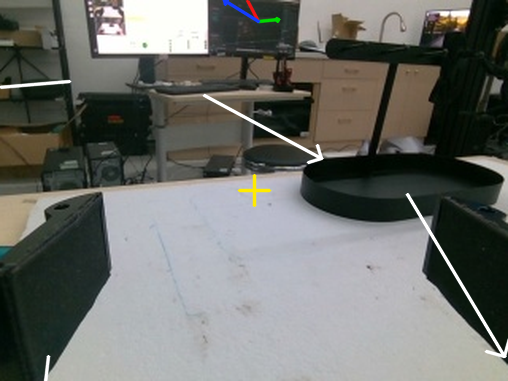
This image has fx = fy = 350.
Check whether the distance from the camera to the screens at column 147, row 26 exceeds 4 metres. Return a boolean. False
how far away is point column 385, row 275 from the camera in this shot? The distance between the lens and point column 385, row 275 is 0.31 metres.
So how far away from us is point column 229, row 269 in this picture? Measured from the camera, point column 229, row 269 is 0.31 metres away.
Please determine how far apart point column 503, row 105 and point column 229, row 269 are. The real-world distance between point column 503, row 105 and point column 229, row 269 is approximately 4.02 metres.
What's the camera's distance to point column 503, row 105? The camera sees point column 503, row 105 at a depth of 3.42 metres.
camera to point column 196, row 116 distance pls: From the lens, point column 196, row 116 is about 2.44 metres away.
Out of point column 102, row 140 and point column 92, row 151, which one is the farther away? Of point column 102, row 140 and point column 92, row 151, the more remote from the camera is point column 102, row 140.
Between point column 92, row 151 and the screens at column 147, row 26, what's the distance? The distance of point column 92, row 151 from the screens at column 147, row 26 is about 0.67 metres.
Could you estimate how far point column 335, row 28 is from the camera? The range from the camera to point column 335, row 28 is 3.06 metres.
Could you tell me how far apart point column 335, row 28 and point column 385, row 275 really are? Going straight from point column 335, row 28 to point column 385, row 275 covers 3.19 metres.
